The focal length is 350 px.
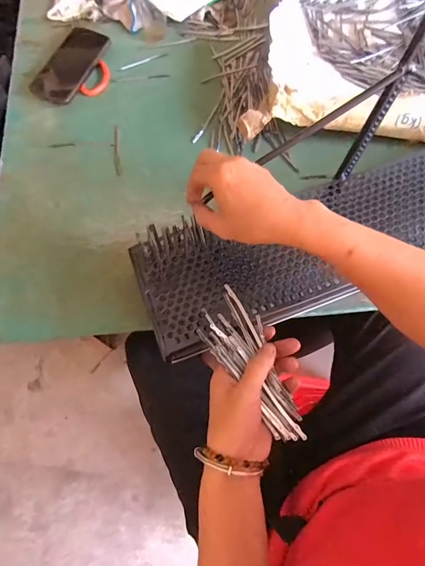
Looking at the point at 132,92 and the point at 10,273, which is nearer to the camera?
the point at 10,273

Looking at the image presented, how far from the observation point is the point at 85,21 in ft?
2.184

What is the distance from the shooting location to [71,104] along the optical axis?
602mm

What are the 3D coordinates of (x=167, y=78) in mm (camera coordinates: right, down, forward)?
(-82, -369, 625)

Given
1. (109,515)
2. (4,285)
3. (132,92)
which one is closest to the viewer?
(4,285)

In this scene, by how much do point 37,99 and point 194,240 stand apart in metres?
0.427

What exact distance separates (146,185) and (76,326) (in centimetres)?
24.4

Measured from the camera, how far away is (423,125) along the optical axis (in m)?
0.545

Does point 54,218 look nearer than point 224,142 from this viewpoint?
Yes

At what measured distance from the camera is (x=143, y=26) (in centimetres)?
65.3

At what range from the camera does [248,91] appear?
24.35 inches

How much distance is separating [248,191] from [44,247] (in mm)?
327

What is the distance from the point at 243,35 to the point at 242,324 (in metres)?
0.609

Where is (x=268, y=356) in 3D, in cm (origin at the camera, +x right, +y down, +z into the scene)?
(5.5, 7.1, 33.6)

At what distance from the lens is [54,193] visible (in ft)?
1.718

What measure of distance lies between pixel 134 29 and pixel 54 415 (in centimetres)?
98.1

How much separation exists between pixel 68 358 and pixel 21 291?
0.655m

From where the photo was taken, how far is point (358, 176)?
1.904 feet

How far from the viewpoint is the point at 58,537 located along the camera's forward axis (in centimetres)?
95.0

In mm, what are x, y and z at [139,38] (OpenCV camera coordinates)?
(-138, -462, 654)

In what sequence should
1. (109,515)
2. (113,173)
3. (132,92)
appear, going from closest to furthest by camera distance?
1. (113,173)
2. (132,92)
3. (109,515)

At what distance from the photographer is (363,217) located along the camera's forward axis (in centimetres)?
55.4

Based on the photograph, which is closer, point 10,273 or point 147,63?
point 10,273
